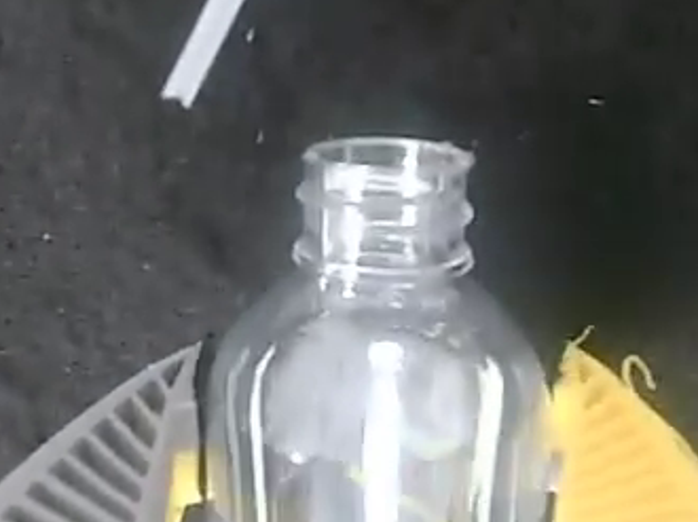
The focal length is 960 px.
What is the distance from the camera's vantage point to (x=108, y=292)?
157 millimetres

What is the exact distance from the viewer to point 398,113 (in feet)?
0.448

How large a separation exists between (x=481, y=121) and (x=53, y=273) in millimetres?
75

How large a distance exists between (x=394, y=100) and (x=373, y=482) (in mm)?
55

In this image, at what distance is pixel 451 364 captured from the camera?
0.111 m

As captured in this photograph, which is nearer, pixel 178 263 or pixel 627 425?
pixel 627 425

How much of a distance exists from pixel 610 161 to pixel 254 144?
51 mm

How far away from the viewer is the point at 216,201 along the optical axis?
0.486 ft

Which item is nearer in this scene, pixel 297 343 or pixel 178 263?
pixel 297 343

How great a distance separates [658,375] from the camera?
13.6 centimetres

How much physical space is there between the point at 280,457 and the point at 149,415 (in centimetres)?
1.7

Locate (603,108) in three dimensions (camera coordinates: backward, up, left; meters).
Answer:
(-0.129, 0.020, -0.034)

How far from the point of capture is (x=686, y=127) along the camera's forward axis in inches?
4.98

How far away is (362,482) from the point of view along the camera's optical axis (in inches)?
4.37

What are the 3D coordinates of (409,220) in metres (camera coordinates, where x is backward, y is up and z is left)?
(-0.113, 0.005, -0.007)

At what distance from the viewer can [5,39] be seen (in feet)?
0.492

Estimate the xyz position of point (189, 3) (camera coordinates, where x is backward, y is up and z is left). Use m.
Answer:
(-0.141, 0.038, 0.023)

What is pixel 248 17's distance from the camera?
13.9 cm

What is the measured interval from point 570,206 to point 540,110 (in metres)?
0.014
